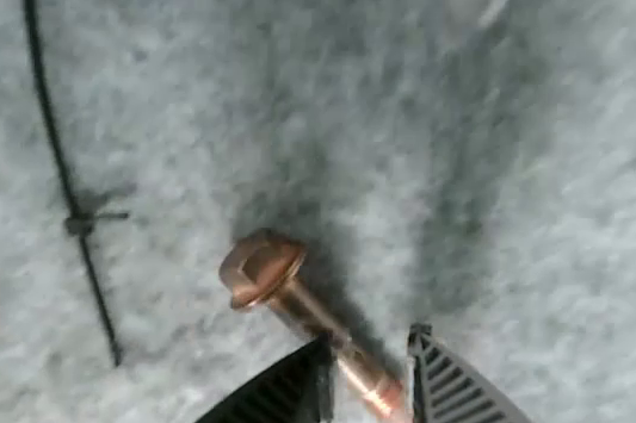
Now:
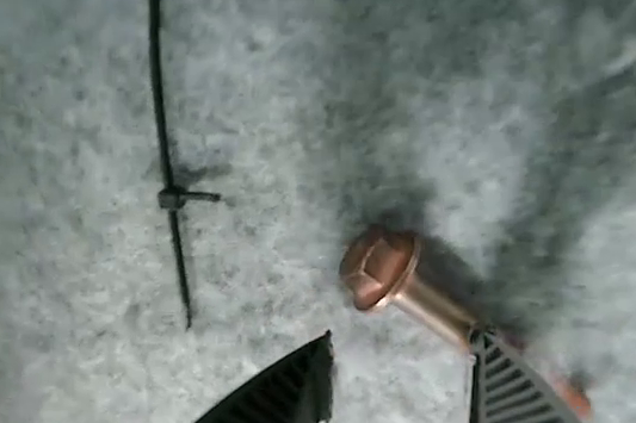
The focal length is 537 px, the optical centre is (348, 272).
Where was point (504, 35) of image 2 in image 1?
[381, 7]
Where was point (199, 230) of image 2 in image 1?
[113, 258]
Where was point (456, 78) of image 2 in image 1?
[343, 58]
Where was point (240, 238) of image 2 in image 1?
[158, 259]
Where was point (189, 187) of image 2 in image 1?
[96, 212]
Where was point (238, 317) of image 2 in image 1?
[170, 345]
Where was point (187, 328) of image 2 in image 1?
[116, 368]
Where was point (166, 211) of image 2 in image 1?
[74, 240]
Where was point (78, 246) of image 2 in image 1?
out of view
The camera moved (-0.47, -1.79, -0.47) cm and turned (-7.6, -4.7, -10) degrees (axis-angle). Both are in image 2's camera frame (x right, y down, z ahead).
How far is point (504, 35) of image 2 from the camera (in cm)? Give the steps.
Same point in image 1: (381, 7)
Lens distortion: small
Corrected for the turn = (381, 7) rotated by (7.6, 4.7, 10) degrees = (486, -77)
Parallax in y = -77 - 35 = -112 px
Pixels from centre = -77 - 272 = -349 px
Depth = (focal length · move down - pixels from centre · move ahead) / parallax = (537 · (-1.79) - (-349) · (-0.47)) / (-112) = (-961.23 - 164.03) / (-112) = -1125.26 / (-112) = 10.0 cm
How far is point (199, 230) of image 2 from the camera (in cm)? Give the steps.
Same point in image 1: (113, 258)
Lens distortion: small
Corrected for the turn = (113, 258) rotated by (7.6, 4.7, 10) degrees = (172, 151)
Parallax in y = 151 - 230 = -79 px
Pixels from centre = 151 - 272 = -121 px
Depth = (focal length · move down - pixels from centre · move ahead) / parallax = (537 · (-1.79) - (-121) · (-0.47)) / (-79) = (-961.23 - 56.87) / (-79) = -1018.1 / (-79) = 12.9 cm
